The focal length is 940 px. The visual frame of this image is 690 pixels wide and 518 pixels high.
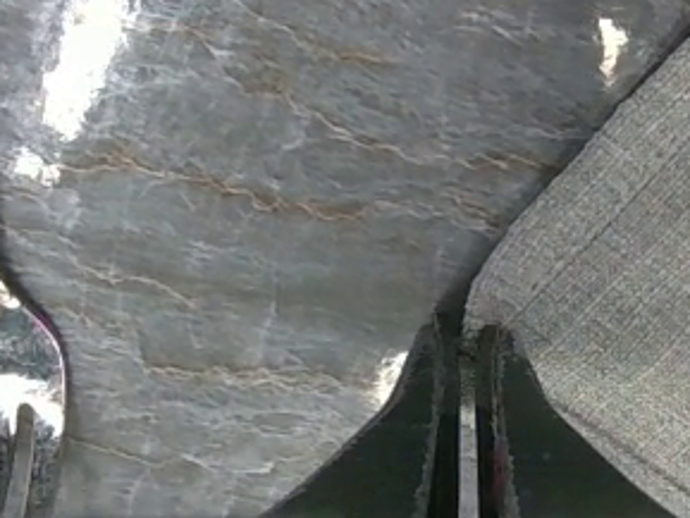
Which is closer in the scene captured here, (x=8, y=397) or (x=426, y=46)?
(x=426, y=46)

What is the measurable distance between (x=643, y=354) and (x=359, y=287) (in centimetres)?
4.7

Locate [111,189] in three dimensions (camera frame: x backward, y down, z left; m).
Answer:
(-0.149, -0.011, 0.035)

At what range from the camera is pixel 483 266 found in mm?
146

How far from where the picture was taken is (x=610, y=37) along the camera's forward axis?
129mm

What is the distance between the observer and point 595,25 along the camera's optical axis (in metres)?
0.128

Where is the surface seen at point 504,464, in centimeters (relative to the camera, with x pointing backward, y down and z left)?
(-9.1, 2.0, -1.6)

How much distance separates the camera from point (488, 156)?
13.9cm

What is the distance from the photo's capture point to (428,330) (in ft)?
0.474

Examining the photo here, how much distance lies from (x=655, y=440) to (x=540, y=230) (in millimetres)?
43

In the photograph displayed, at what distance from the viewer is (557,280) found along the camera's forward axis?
144 mm

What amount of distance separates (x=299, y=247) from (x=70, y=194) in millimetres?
36

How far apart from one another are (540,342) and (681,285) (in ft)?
0.079

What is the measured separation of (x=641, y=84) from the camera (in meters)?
0.131

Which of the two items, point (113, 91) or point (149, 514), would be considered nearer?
point (113, 91)

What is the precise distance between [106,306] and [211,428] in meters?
0.027

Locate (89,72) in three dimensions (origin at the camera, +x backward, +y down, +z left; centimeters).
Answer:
(-14.1, -2.7, 3.7)

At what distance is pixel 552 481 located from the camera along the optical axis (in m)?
0.085

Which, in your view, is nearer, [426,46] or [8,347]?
[426,46]

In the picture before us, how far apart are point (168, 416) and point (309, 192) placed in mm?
48

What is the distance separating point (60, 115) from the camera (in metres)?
0.145
